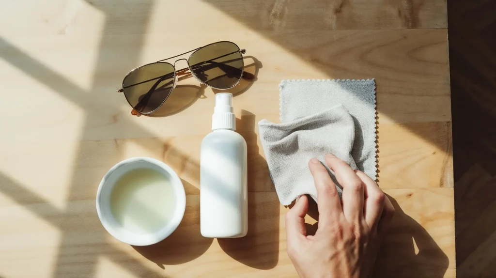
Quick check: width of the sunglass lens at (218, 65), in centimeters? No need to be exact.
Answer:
6cm
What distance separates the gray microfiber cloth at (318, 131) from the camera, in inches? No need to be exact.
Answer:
18in
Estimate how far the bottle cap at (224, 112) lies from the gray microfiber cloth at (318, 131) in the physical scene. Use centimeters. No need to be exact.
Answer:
10cm
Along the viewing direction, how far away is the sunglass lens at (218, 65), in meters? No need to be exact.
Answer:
0.47m
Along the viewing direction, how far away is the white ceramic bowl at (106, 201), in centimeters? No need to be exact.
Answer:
44cm
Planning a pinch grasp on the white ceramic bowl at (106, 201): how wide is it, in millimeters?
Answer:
91mm
